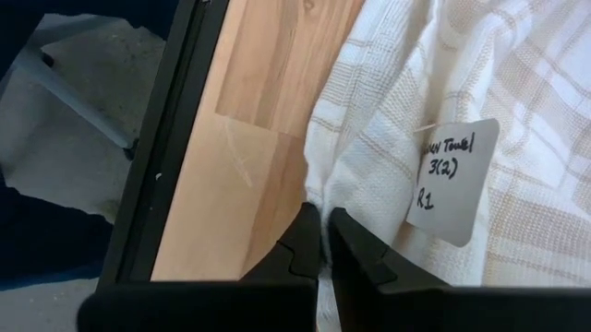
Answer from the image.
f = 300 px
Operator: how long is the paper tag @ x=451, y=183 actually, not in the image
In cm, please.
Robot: 4.0
